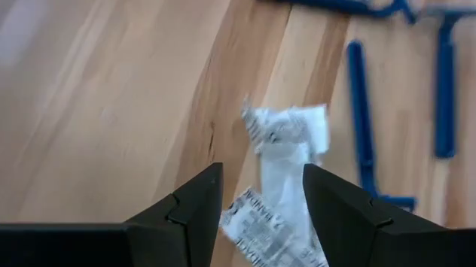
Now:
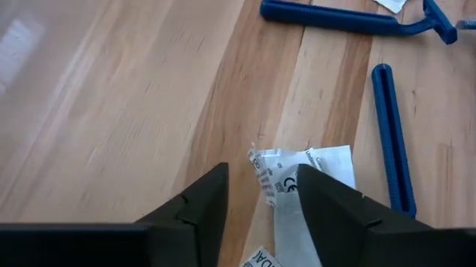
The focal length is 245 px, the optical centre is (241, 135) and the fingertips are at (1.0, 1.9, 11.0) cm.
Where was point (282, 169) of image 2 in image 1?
[268, 125]
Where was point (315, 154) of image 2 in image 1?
[296, 114]
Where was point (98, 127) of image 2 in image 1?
[108, 88]
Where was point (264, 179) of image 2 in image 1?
[253, 131]
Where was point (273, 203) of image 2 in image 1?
[261, 150]
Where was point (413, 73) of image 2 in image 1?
[382, 49]
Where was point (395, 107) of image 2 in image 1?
[364, 78]
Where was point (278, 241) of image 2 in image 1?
[264, 181]
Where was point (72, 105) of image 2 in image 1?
[85, 67]
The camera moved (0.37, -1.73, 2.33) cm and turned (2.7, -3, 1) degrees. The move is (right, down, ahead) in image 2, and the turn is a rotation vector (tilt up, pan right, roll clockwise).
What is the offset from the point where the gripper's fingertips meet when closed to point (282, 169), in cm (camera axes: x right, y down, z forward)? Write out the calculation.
Same point in image 1: (268, 125)
Lens distortion: small
Corrected for the turn = (268, 125) rotated by (-2.7, 3, -1) degrees = (281, 136)
Shift in y = 136 - 169 = -33 px
Pixels from centre = 136 - 135 = 1 px
Depth = (focal length × move down - pixels from centre × move ahead) / shift = (245 × (-1.73) - 1 × 2.33) / (-33) = (-423.85 - 2.33) / (-33) = -426.18 / (-33) = 12.9 cm
Right of the camera = (x - centre x) × depth / focal length = (282 - 241) × 12.9 / 245 = 2.2 cm
Down from the camera = (y - centre y) × depth / focal length = (169 - 135) × 12.9 / 245 = 1.8 cm
From the fingertips = (right, down, depth) - fingertips = (2.2, 1.8, 12.9) - (1.0, 1.9, 11.0) = (1.2, -0.1, 1.9) cm
Between the fingers? no
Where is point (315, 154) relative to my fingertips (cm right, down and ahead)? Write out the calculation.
Same point in image 1: (296, 114)
Lens distortion: small
Corrected for the turn = (296, 114) rotated by (-2.7, 3, -1) degrees = (309, 124)
Shift in y = 124 - 154 = -30 px
Pixels from centre = 124 - 135 = -11 px
Depth = (focal length × move down - pixels from centre × move ahead) / shift = (245 × (-1.73) - (-11) × 2.33) / (-30) = (-423.85 - (-25.63)) / (-30) = -398.22 / (-30) = 13.3 cm
Right of the camera = (x - centre x) × depth / focal length = (315 - 241) × 13.3 / 245 = 4.0 cm
Down from the camera = (y - centre y) × depth / focal length = (154 - 135) × 13.3 / 245 = 1.0 cm
From the fingertips = (right, down, depth) - fingertips = (4.0, 1.0, 13.3) - (1.0, 1.9, 11.0) = (3.0, -0.9, 2.3) cm
Between the fingers? no
